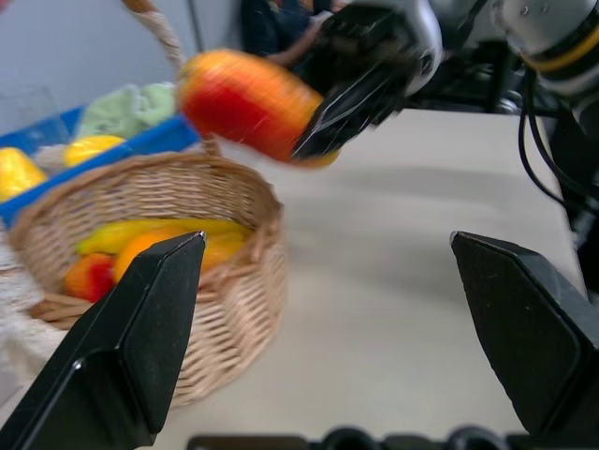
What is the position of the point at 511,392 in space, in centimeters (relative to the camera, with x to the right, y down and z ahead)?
(4.4, 3.4, 7.6)

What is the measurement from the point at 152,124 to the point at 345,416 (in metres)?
0.49

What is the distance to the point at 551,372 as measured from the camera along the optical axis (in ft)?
0.21

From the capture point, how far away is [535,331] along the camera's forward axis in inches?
2.66

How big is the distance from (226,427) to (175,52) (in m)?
0.25

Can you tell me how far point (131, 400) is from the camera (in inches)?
2.48

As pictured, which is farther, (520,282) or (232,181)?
(232,181)

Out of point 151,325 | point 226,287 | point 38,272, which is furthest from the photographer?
point 38,272

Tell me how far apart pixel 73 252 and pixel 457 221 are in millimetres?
370

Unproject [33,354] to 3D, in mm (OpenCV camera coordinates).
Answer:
(-137, 66, 188)

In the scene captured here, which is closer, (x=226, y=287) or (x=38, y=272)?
(x=226, y=287)

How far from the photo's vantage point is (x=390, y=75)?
0.20m

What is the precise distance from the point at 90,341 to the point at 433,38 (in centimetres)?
21.9

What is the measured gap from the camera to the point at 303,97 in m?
0.18

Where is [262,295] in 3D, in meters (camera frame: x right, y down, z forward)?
(-0.025, 0.048, 0.254)

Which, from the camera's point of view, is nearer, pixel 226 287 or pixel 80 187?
pixel 226 287

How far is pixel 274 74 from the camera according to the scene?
7.43 inches

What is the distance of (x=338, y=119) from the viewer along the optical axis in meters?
0.18

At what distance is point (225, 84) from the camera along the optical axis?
0.608 ft

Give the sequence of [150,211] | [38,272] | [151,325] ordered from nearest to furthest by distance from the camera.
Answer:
[151,325]
[38,272]
[150,211]

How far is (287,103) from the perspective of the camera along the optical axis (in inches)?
7.20

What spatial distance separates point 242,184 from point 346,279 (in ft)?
0.41

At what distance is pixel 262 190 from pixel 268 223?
2.48 inches
